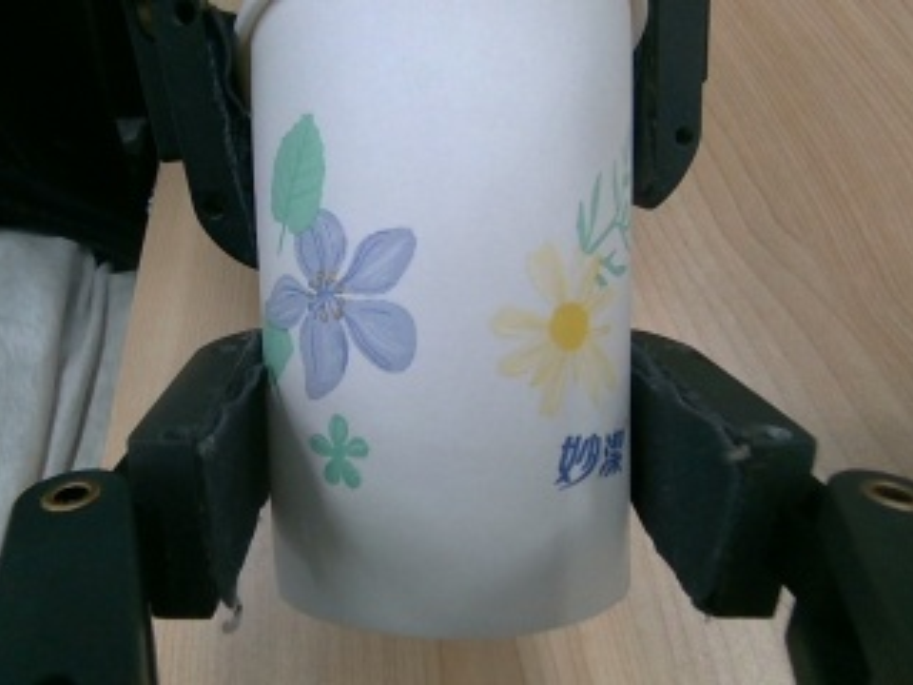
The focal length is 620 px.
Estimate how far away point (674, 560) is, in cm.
7.8
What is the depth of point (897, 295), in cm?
19.3
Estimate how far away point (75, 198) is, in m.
0.311
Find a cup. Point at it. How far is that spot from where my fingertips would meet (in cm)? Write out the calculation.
Where the fingertips would meet: at (438, 378), depth ≈ 11.2 cm
Cup: at (443, 286), depth ≈ 6.9 cm
Forward = object depth - fingertip depth = 6.9 - 11.2 = -4.3 cm
Right of the fingertips ≈ -0.3 cm
Down from the fingertips ≈ -1.3 cm
Distance = √(forward² + right² + down²) = √((-4.3)² + (-0.3)² + (-1.3)²) = 4.5 cm
